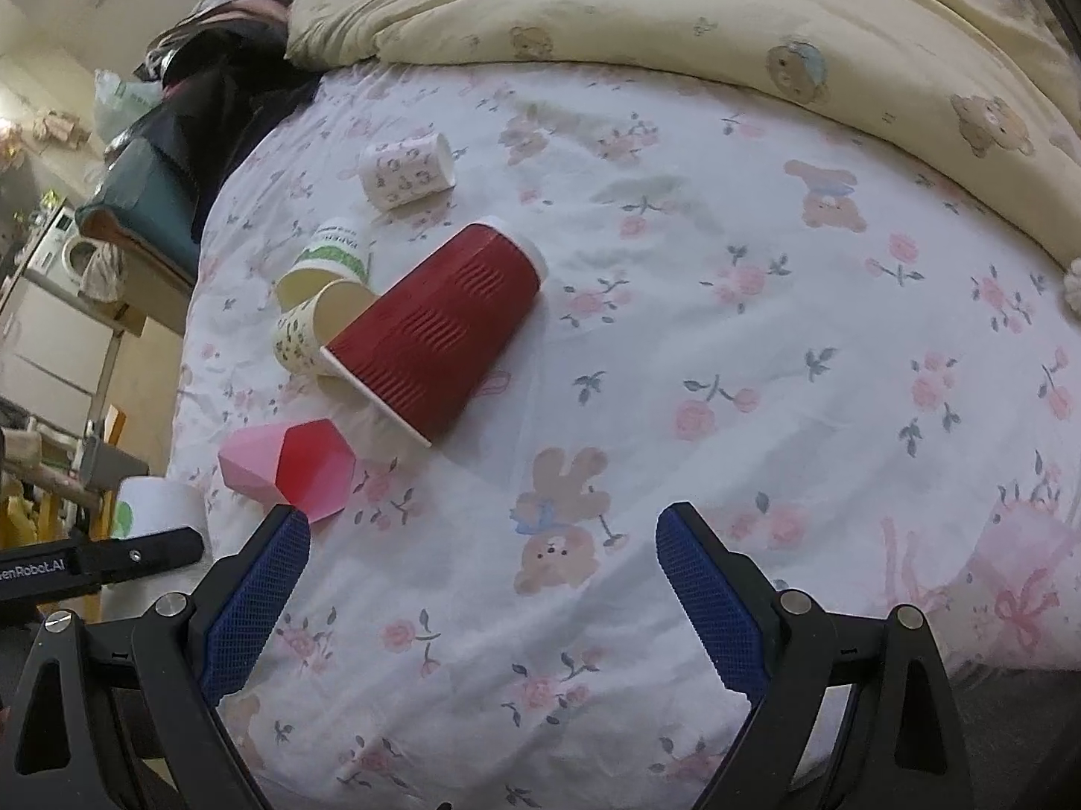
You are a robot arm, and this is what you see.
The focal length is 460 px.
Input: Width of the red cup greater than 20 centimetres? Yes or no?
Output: no
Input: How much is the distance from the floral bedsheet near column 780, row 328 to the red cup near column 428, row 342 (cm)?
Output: about 19.2 centimetres
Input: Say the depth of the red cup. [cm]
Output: about 24.0 centimetres
